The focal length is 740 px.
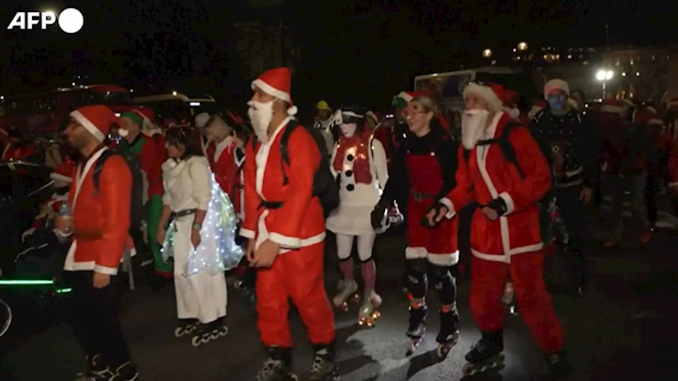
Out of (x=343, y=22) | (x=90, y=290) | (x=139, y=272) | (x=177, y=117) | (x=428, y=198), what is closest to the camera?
(x=90, y=290)

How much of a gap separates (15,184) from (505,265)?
5478mm

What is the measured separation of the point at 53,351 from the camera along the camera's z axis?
21.0 ft

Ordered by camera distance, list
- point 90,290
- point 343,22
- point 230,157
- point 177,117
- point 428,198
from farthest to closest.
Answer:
point 343,22 → point 177,117 → point 230,157 → point 428,198 → point 90,290

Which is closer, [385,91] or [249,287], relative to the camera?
[249,287]

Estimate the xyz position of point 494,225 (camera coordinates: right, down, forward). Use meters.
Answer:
(1.03, 0.23, 4.91)

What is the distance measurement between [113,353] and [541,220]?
2.99 meters

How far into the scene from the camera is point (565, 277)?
7165mm

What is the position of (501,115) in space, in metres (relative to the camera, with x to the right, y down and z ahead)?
(1.09, -0.51, 5.00)

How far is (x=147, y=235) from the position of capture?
8.88 metres

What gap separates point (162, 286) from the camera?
28.5ft

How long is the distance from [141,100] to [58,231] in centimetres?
2052

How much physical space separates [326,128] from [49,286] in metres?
3.64

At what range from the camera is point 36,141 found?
15756 millimetres

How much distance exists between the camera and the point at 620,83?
1287 inches

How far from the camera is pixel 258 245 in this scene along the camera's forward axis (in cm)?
487

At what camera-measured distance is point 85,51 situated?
3307cm

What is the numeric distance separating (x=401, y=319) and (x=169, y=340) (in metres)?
2.12

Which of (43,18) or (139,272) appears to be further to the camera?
(43,18)

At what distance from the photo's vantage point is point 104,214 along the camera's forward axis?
15.2 ft

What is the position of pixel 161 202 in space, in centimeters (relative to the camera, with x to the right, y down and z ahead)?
(-189, 13, 790)

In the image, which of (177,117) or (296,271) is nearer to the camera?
(296,271)

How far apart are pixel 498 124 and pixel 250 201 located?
68.7 inches
